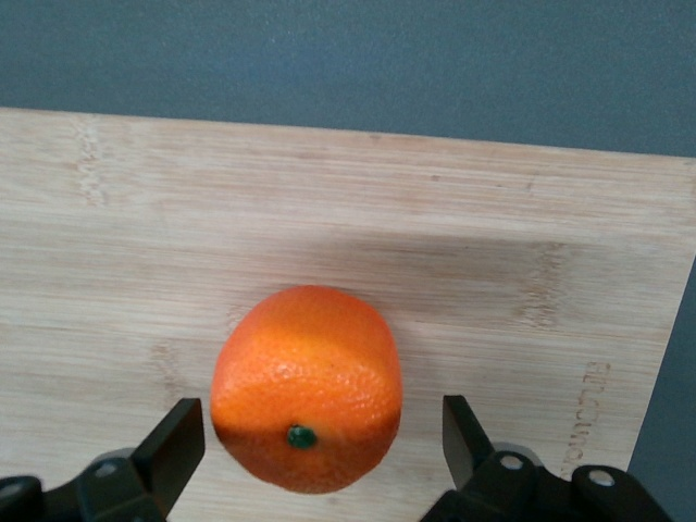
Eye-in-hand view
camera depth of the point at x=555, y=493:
10.1 centimeters.
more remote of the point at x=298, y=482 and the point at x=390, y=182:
The point at x=390, y=182.
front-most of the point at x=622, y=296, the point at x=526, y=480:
The point at x=526, y=480.
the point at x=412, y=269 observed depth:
16.9 centimeters.
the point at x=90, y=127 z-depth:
16.0 centimeters.
